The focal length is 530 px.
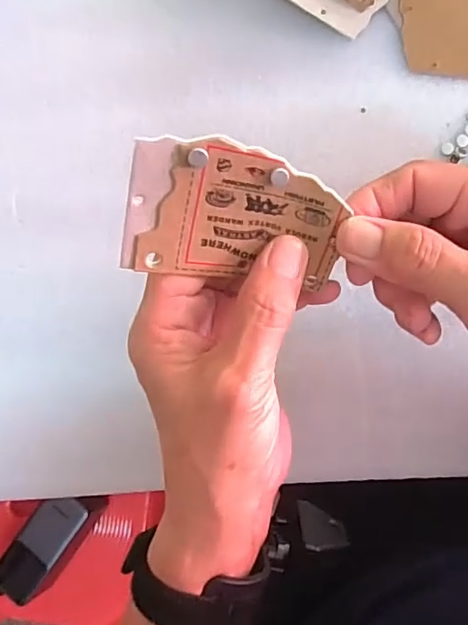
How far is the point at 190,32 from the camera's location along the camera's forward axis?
1.032 feet

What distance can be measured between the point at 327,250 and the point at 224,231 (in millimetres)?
42

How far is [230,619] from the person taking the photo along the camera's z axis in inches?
9.22

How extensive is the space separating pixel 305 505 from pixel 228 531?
0.078 meters

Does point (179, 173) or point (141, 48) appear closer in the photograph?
point (179, 173)

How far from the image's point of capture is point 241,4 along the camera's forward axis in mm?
305

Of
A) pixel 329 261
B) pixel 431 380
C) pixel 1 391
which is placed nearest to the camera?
pixel 329 261

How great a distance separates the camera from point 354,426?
11.39 inches

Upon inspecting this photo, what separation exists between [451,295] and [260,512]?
4.88 inches

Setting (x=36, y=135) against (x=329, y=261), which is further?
(x=36, y=135)

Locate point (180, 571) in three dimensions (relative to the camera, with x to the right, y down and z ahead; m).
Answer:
(-0.021, 0.109, 0.227)

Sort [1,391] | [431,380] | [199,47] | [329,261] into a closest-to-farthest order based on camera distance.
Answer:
[329,261]
[431,380]
[199,47]
[1,391]

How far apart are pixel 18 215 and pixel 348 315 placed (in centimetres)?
20.9

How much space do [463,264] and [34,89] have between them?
0.281 metres

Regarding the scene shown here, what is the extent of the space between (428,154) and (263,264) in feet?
0.458

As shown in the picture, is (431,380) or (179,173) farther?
(431,380)

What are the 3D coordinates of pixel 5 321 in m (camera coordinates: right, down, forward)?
(-0.142, 0.006, 0.357)

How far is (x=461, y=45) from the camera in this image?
279mm

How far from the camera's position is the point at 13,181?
34.1cm

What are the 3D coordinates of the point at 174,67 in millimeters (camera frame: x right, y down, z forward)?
(-33, -144, 320)

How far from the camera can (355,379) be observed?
0.952 ft

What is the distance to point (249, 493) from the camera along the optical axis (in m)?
0.215

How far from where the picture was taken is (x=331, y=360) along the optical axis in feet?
0.961
